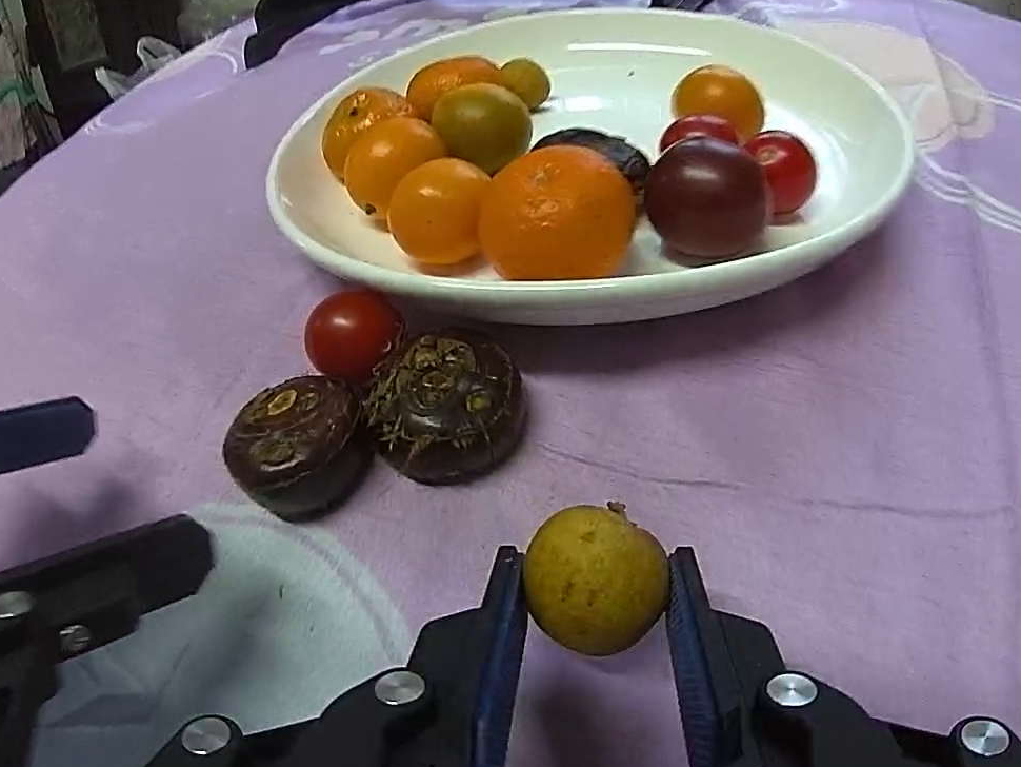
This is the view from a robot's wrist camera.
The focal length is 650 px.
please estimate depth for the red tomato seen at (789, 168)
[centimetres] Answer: About 20.0 centimetres.
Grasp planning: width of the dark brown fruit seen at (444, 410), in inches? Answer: About 1.6 inches.
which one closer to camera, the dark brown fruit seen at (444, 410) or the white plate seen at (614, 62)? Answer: The dark brown fruit.
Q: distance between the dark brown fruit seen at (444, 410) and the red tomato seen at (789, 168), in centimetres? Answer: About 13.6 centimetres.
